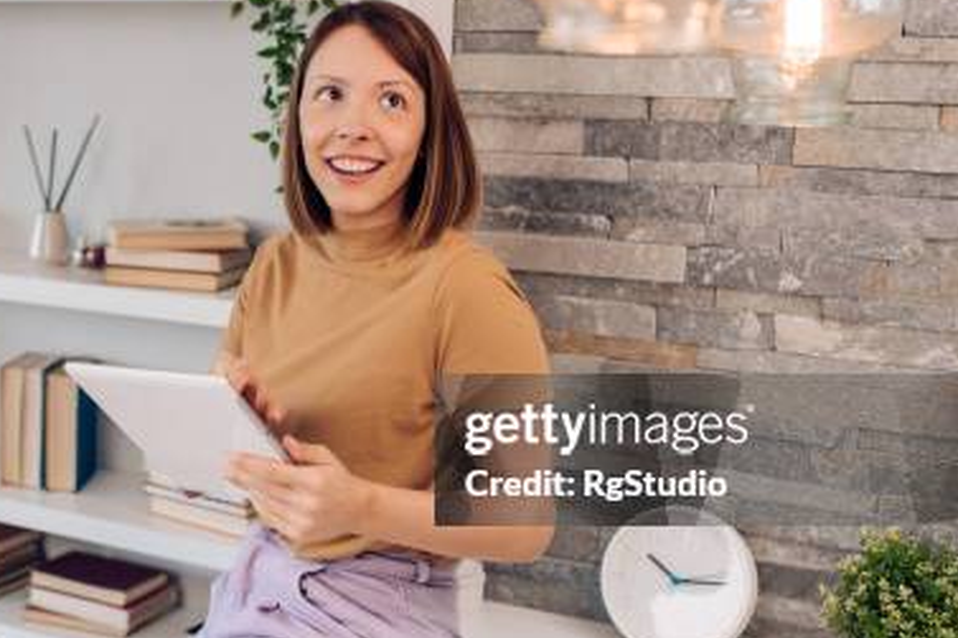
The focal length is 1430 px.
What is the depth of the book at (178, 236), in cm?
224.2
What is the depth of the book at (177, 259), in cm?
223.6
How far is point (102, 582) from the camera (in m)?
2.443
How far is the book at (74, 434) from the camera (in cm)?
246.7
